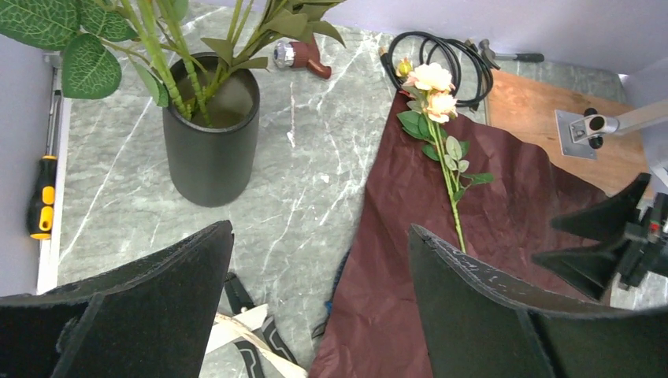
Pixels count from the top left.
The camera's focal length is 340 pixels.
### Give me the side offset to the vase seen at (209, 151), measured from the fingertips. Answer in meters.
Left by 0.096 meters

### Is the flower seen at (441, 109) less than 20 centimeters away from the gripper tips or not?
No

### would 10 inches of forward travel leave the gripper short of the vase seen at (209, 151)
No

